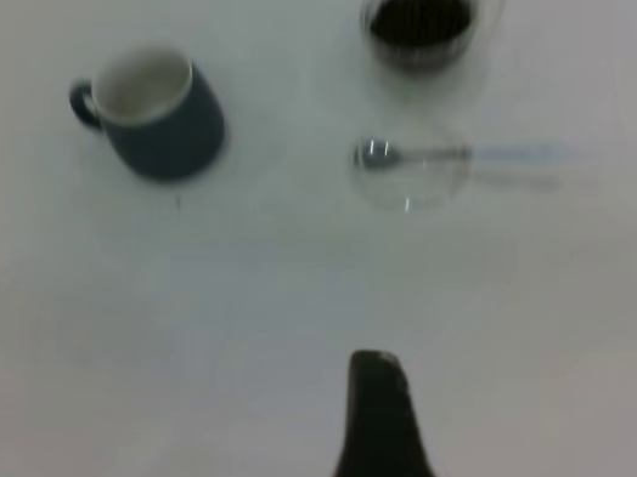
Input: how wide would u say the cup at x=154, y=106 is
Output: 8.8 centimetres
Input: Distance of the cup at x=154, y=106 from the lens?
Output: 59.0 centimetres
